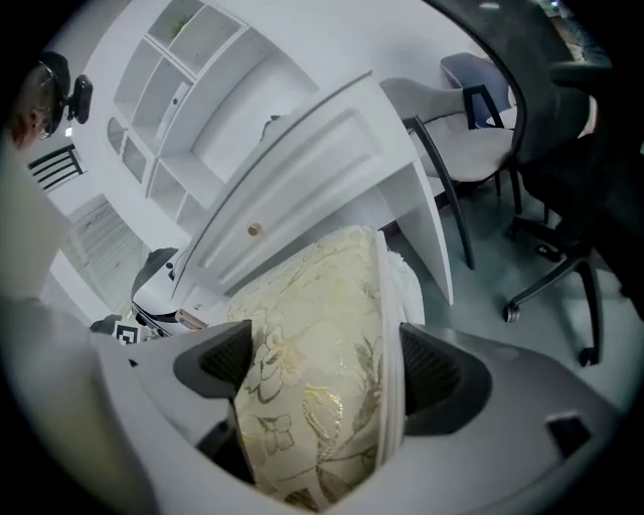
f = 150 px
Operator: Which has the larger depth value, the spot at (294, 125) or the spot at (193, 312)?
A. the spot at (294, 125)
B. the spot at (193, 312)
Robot: B. the spot at (193, 312)
Operator: Would the spot at (353, 171) be more than 4 inches from the camera in this shot?
A. Yes
B. No
Robot: A. Yes
Operator: Let me know the depth of the spot at (217, 278).
A. 53.6 inches
B. 35.1 inches
C. 15.0 inches
D. 22.9 inches
Robot: C. 15.0 inches
Operator: Check whether the distance from the camera to the spot at (220, 256) is below 6.9 inches.
A. Yes
B. No
Robot: B. No
Operator: Work out how far the spot at (262, 214) is from the camera's viewpoint.
A. 2.0 inches
B. 10.5 inches
C. 6.1 inches
D. 3.5 inches
Robot: B. 10.5 inches
